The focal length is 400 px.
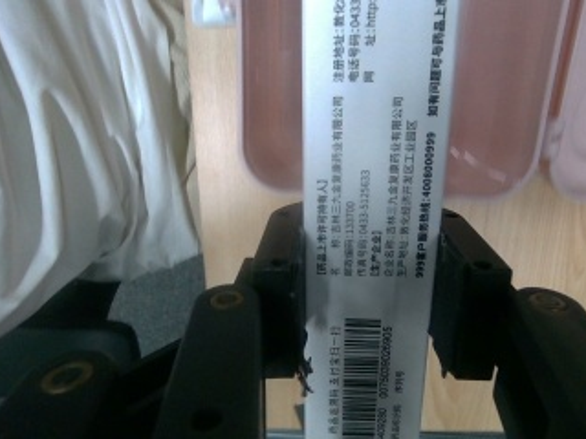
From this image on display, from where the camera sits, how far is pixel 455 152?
32.1 cm

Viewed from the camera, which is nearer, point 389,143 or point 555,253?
point 389,143

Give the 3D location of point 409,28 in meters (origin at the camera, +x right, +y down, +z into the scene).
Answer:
(0.021, -0.035, 0.071)

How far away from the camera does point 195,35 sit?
0.31m

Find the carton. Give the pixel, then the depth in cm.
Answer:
[376,165], 7.9 cm

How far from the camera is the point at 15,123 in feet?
0.93

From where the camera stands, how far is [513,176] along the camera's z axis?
0.850 feet

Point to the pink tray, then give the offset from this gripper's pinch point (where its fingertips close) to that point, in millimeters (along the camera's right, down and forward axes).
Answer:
[506, 101], offset (144, -96, 177)

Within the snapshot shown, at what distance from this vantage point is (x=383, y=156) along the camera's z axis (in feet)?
0.26

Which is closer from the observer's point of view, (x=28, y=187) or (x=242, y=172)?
(x=28, y=187)

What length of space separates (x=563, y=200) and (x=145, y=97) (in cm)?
36.6

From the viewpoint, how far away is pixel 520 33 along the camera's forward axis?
0.903 ft

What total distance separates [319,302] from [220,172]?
0.896 ft

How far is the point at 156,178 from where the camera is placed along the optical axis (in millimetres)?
362

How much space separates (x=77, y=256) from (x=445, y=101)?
354 mm

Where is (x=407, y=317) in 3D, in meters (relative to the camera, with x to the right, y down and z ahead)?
(0.026, 0.022, 0.088)

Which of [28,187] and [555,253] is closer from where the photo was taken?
[28,187]

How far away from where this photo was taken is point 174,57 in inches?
13.29

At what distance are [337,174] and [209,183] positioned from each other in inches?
11.14
